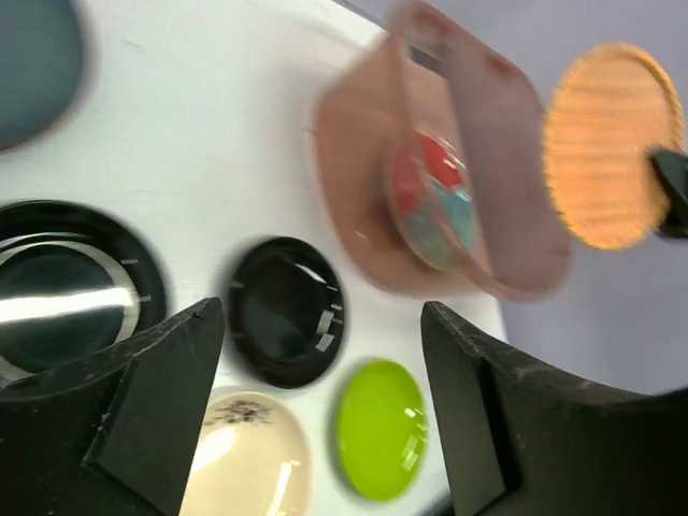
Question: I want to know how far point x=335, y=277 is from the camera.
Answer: roughly 0.466 m

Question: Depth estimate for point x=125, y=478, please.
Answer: roughly 0.084 m

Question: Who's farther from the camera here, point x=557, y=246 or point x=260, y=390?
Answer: point x=557, y=246

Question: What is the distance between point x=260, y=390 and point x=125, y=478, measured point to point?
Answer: roughly 0.323 m

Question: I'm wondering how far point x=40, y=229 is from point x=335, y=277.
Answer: roughly 0.274 m

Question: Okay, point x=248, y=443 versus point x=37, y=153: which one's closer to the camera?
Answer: point x=37, y=153

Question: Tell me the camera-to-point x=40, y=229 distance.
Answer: roughly 0.290 m

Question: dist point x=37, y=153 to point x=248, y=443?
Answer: roughly 0.290 m

